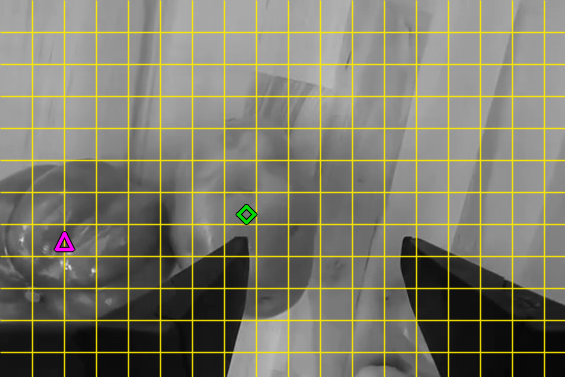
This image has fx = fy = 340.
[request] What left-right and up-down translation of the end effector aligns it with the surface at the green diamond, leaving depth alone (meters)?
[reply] The planar move that aligns the end effector with the surface at the green diamond is 0.030 meters left and 0.001 meters up.
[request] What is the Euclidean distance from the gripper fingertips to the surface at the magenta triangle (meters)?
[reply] The straight-line distance between the gripper tips and the surface at the magenta triangle is 0.097 meters.
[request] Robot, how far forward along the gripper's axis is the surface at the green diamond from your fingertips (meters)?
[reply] The surface at the green diamond lies ahead of the gripper tips, along the gripper axis, by 0.026 meters.
